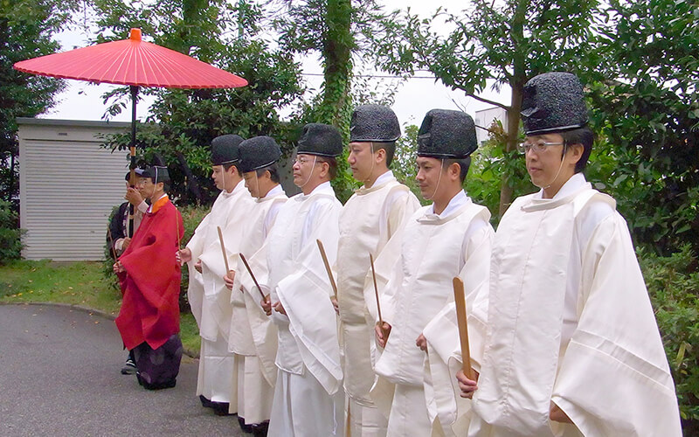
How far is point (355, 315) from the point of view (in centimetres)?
431

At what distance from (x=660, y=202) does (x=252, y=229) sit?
3075 mm

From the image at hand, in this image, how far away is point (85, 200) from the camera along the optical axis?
17484 mm

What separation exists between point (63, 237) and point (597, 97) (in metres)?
15.2

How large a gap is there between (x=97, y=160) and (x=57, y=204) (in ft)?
4.57

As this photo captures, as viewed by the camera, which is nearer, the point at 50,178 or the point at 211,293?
the point at 211,293

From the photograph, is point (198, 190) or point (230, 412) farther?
point (198, 190)

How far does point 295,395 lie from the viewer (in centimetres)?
491

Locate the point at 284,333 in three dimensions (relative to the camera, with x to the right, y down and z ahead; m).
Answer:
(-0.45, 0.79, 5.02)

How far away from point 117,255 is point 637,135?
5729 mm

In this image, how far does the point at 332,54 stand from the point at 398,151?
2.31m

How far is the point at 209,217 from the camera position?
6.80 m

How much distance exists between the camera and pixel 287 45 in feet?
40.2

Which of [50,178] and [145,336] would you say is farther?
[50,178]

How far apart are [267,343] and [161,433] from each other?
4.13 ft

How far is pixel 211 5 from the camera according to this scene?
1280cm

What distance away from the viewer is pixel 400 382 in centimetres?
348

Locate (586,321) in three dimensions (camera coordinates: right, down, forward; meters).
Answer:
(0.82, 0.35, 2.51)

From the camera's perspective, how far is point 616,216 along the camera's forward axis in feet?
8.57

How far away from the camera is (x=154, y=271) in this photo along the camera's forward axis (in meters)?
7.00

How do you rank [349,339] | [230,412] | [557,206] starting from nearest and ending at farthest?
[557,206] < [349,339] < [230,412]

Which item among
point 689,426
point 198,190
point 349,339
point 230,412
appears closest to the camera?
point 689,426

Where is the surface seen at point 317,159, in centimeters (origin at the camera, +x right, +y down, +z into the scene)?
(-22, -42, 513)
